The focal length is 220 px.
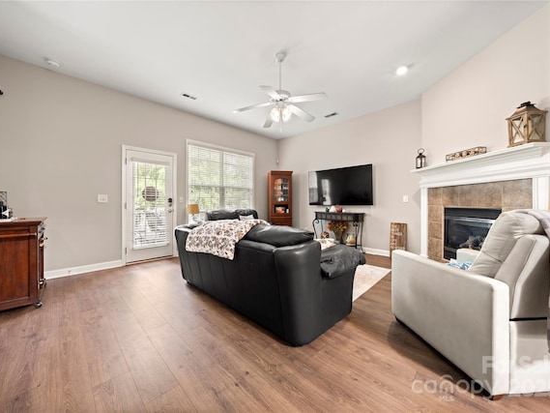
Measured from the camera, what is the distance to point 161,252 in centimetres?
417

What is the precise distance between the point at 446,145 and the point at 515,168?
1098 millimetres

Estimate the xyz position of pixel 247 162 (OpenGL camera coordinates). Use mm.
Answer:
(-724, 1171, -5780)

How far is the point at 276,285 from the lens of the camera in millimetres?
1542

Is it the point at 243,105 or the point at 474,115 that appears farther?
the point at 243,105

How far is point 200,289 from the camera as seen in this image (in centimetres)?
263

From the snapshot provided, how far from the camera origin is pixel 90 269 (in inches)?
132

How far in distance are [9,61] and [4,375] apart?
12.3ft

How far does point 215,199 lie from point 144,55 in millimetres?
2917

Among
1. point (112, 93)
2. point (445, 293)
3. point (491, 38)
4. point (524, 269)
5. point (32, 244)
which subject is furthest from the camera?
point (112, 93)

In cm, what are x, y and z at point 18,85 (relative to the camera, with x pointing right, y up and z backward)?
(-340, 160, -287)

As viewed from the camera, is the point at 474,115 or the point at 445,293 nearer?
the point at 445,293

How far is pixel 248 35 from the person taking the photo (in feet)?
8.06

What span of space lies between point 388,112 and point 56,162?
570cm

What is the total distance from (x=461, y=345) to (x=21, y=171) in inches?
192

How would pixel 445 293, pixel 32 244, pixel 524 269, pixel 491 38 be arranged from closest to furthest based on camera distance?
1. pixel 524 269
2. pixel 445 293
3. pixel 32 244
4. pixel 491 38

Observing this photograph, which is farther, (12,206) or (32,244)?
(12,206)

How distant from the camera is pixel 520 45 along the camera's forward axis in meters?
2.44

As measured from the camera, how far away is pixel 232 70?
3090 mm

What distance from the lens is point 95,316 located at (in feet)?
6.59

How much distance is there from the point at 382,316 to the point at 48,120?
485cm

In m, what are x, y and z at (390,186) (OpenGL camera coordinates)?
(2.30, 0.41, -4.43)

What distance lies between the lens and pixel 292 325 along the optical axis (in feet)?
5.04
